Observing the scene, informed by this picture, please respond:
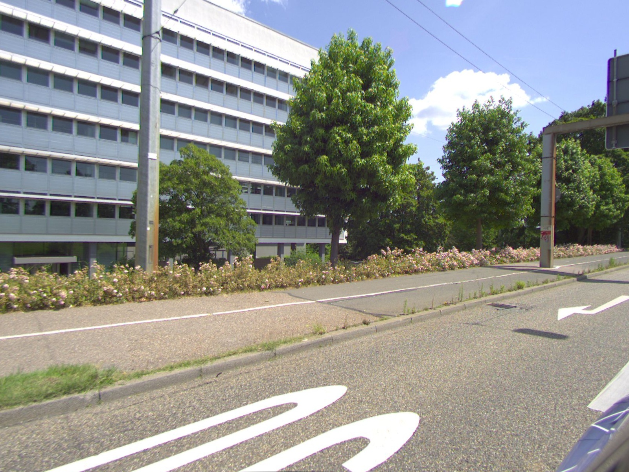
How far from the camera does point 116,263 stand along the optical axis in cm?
768

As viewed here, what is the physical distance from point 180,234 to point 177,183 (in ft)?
10.2

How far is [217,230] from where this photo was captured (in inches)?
920

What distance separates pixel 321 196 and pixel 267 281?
4.24 m

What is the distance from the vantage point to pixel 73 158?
104 feet

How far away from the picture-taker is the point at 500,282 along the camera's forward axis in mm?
11477

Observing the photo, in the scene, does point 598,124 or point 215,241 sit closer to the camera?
point 598,124

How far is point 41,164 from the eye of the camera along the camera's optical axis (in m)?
30.4

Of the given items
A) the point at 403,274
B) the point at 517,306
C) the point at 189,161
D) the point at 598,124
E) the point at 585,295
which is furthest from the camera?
the point at 189,161

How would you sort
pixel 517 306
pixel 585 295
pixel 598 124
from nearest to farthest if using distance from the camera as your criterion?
pixel 517 306 < pixel 585 295 < pixel 598 124

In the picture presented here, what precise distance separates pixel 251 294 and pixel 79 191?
30.9m

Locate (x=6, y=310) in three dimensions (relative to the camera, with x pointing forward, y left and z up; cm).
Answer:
(620, 513, -119)

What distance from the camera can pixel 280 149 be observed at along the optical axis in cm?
1190

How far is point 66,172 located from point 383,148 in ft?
102

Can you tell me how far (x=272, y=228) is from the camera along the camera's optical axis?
46706 millimetres

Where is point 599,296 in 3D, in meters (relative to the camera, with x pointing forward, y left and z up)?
(10.10, -7.00, -1.43)

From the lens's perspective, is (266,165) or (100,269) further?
(266,165)

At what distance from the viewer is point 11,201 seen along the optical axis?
33.1 metres

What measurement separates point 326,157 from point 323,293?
391 centimetres

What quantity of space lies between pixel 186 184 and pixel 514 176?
1762 centimetres

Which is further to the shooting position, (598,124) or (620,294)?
(598,124)

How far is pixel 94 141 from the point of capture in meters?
33.2

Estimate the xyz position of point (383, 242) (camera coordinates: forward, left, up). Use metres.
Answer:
(37.21, -6.48, -0.55)
